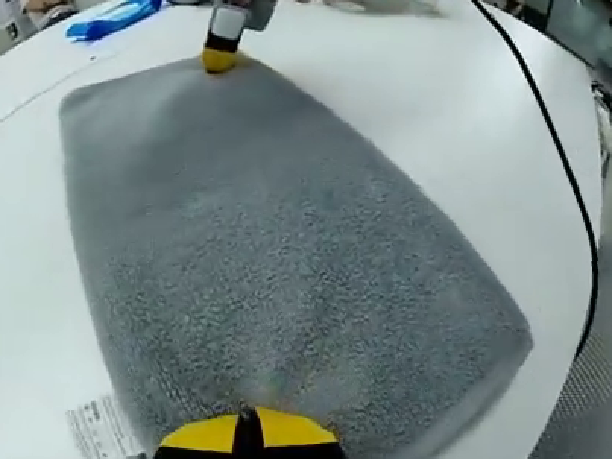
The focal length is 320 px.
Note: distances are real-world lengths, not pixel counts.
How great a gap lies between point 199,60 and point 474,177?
25.2 cm

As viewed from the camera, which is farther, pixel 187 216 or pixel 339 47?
pixel 339 47

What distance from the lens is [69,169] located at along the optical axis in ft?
0.587

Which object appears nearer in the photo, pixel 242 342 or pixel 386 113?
pixel 242 342

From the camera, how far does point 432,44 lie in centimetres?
39.8

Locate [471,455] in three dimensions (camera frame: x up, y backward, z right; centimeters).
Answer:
(-10.1, -11.0, 8.4)

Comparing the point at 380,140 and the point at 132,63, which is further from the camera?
the point at 132,63

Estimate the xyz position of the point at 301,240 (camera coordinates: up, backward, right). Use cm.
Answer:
(-0.5, -14.5, -0.2)

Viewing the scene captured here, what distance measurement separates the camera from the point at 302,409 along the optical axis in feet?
0.336

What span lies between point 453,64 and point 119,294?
0.447 meters

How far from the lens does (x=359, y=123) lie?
240 mm

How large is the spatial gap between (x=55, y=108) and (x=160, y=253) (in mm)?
277

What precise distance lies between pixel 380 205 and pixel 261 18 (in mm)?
165

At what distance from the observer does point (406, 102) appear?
270 mm

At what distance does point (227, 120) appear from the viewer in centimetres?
19.8

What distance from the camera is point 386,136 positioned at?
0.766 feet

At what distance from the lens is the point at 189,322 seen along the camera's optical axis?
120 mm

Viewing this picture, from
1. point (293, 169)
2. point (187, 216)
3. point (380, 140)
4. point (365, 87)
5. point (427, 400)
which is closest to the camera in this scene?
point (427, 400)

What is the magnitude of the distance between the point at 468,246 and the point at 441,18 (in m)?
0.642

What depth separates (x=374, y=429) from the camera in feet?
0.325

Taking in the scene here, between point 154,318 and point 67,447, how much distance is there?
82 mm

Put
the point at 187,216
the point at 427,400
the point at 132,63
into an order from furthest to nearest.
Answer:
the point at 132,63 → the point at 187,216 → the point at 427,400

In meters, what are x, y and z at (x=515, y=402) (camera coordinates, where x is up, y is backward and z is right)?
(-0.084, -0.125, 0.116)
